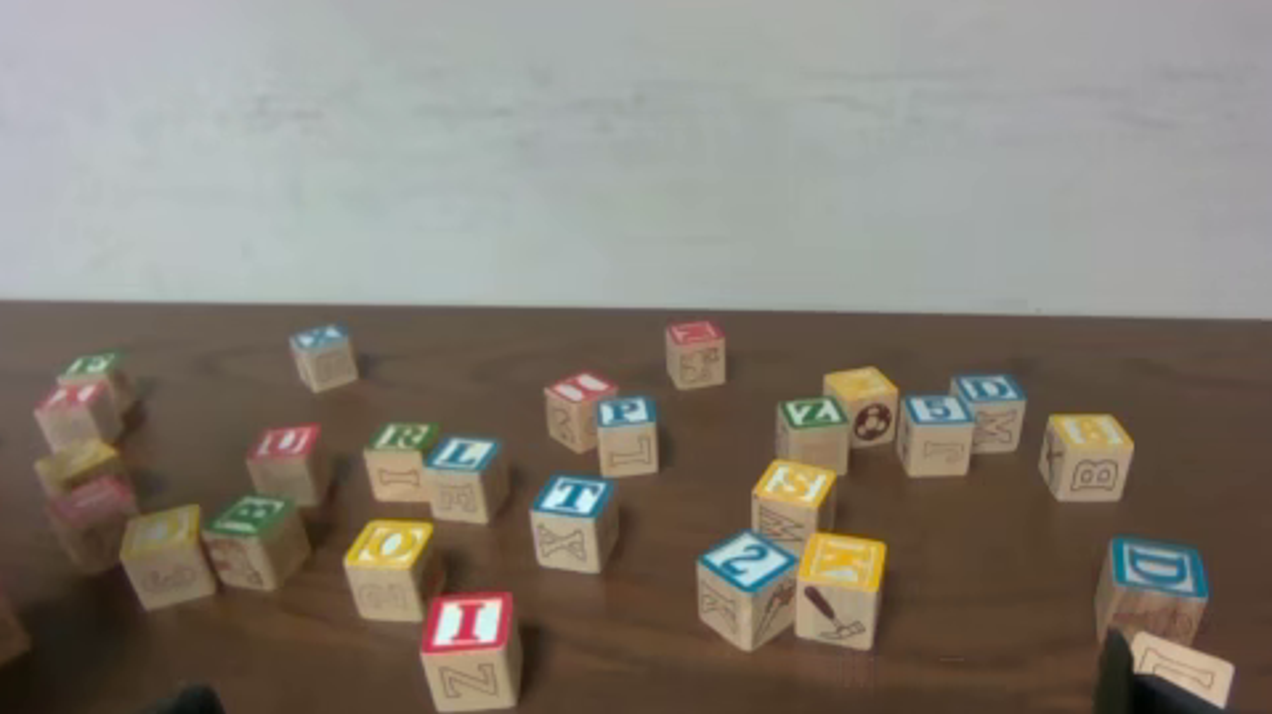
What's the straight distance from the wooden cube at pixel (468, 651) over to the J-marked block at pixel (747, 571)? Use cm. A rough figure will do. 10 cm.
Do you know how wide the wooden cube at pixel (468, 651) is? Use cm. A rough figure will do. 3 cm.
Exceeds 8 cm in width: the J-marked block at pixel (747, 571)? No.
